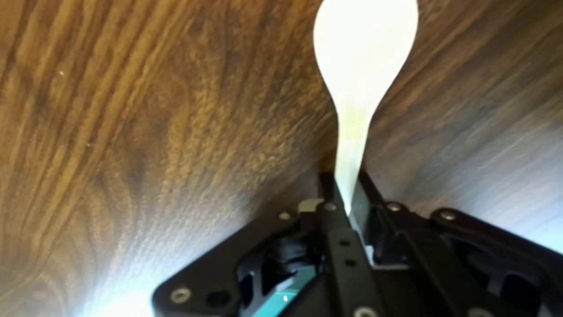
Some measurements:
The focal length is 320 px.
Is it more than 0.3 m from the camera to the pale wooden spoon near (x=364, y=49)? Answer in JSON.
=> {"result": false}
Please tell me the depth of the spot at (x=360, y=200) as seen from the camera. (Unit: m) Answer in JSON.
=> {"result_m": 0.150}
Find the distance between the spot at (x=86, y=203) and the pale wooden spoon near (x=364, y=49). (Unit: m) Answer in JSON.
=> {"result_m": 0.177}
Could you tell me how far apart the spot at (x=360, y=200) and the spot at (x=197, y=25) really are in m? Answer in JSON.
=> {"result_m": 0.104}
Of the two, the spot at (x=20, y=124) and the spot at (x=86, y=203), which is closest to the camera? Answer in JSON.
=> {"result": "spot at (x=20, y=124)"}
